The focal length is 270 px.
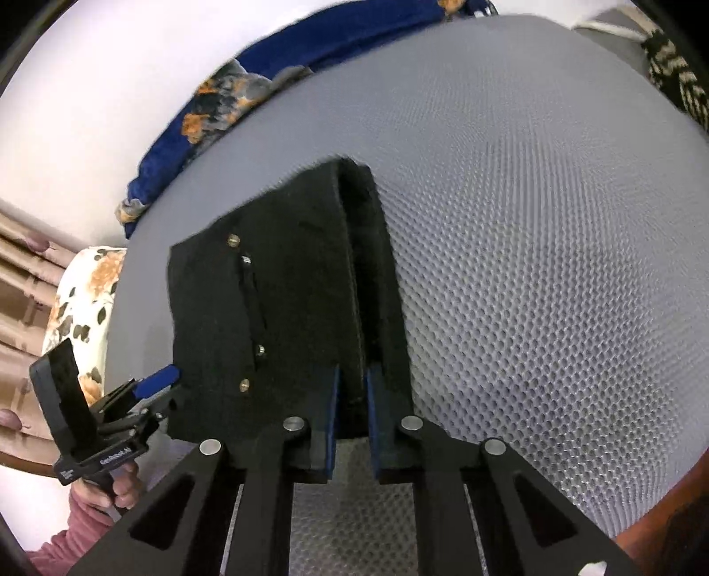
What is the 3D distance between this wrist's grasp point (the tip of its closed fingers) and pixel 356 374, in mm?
2

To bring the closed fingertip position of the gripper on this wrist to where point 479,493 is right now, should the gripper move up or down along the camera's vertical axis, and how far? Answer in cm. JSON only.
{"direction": "down", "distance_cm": 2.0}

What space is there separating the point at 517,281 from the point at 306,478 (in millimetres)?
148

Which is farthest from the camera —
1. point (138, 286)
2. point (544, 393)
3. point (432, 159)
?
point (138, 286)

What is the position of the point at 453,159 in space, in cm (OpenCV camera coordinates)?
(7.9, -11.2, 18.5)

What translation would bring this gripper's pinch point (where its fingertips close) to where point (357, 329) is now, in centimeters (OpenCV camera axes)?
(0.1, -2.2, 1.0)

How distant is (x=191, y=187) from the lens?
1.407ft

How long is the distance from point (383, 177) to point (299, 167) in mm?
111

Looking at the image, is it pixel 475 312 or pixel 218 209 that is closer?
pixel 475 312

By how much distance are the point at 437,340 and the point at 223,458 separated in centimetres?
12.8

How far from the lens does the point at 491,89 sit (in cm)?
18.7

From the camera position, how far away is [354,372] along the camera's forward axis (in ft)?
0.432

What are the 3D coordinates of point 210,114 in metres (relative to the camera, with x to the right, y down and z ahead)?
(-0.283, -0.370, 0.392)

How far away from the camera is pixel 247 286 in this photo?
186 mm

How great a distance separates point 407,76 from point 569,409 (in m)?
0.368

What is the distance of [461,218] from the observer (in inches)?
6.66

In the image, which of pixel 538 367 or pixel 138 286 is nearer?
pixel 538 367

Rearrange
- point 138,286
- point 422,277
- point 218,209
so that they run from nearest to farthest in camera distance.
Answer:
point 422,277, point 218,209, point 138,286

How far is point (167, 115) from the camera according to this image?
42.2cm

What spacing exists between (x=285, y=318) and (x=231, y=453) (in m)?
0.103

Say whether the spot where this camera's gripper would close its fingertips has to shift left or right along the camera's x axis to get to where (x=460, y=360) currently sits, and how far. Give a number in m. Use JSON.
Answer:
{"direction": "right", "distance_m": 0.060}

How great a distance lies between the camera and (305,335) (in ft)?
0.507

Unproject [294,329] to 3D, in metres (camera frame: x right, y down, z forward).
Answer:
(-0.035, 0.017, 0.160)

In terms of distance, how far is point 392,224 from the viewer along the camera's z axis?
0.631ft

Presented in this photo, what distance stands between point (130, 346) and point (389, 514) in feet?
1.674

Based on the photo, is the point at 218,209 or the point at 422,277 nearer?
the point at 422,277

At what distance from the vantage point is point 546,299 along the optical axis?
0.130 meters
